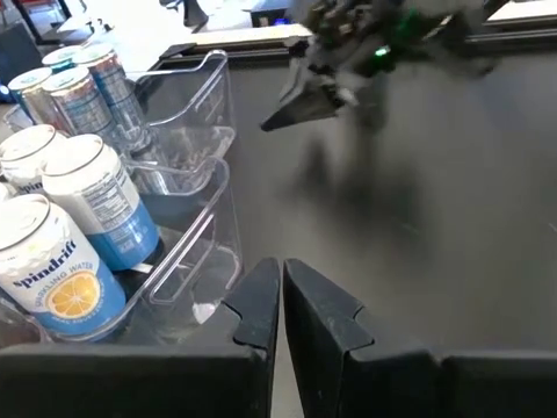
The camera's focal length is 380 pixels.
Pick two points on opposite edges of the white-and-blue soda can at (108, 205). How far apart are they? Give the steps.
Actual span ≈ 12.7 cm
Endpoints: (59, 147), (150, 254)
Span in the image = √((150 - 59)² + (254 - 147)²) = 140 px
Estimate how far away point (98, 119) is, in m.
0.437
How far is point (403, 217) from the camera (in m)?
0.354
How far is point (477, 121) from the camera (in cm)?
43.4
